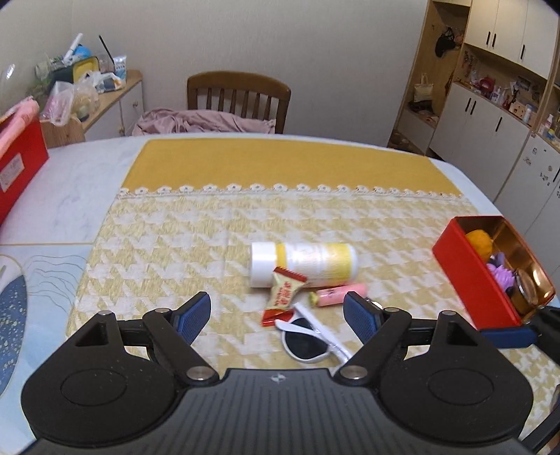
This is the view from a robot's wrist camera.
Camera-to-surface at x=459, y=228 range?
29.0cm
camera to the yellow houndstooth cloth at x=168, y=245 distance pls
28.9cm
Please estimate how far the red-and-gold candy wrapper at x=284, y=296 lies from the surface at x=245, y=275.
6.1cm
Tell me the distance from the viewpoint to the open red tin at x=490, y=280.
23.5cm
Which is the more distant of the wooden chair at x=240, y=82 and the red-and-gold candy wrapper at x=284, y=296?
The wooden chair
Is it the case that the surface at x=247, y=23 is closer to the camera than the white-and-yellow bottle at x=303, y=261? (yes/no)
No
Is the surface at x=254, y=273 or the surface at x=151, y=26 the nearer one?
The surface at x=254, y=273
